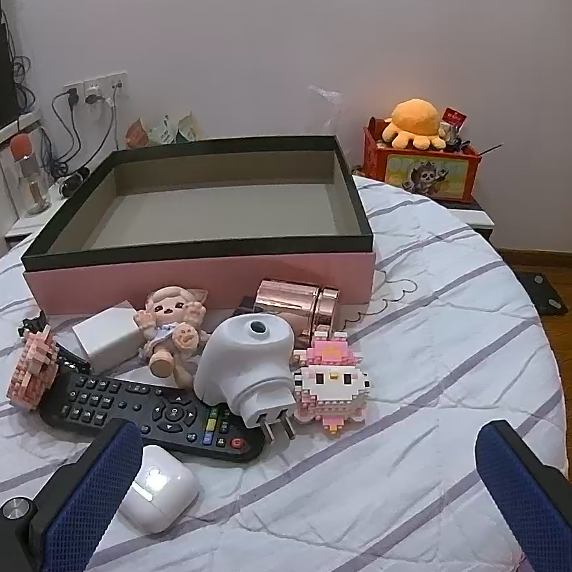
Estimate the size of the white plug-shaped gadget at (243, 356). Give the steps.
Actual size ≈ 5.8 cm
Opposite edges: (242, 314), (245, 424)
Size in pixels = √((245 - 242)² + (424 - 314)²) = 110 px
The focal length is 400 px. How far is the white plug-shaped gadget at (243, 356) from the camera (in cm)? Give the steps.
Distance from the camera = focal length × actual size / size in pixels = 400 × 5.8 / 110 = 21.1 cm
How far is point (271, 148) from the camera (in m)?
0.444
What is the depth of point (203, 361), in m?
0.215
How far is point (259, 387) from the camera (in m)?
0.200
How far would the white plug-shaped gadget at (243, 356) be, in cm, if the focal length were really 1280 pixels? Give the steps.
Distance from the camera = focal length × actual size / size in pixels = 1280 × 5.8 / 110 = 67.5 cm
